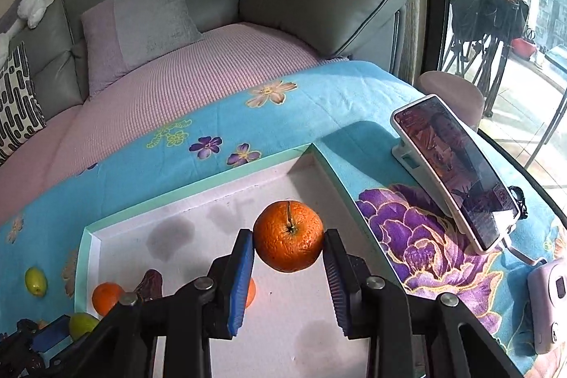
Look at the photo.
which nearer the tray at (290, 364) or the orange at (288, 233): The orange
